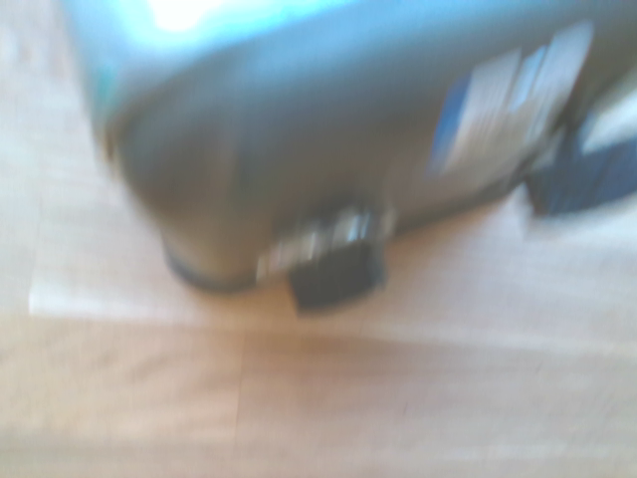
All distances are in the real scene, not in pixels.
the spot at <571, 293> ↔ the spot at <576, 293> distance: 0.3 cm
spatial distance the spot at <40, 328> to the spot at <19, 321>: 1.1 cm
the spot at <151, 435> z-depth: 29.4 cm
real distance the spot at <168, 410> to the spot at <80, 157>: 13.4 cm
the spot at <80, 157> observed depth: 30.6 cm
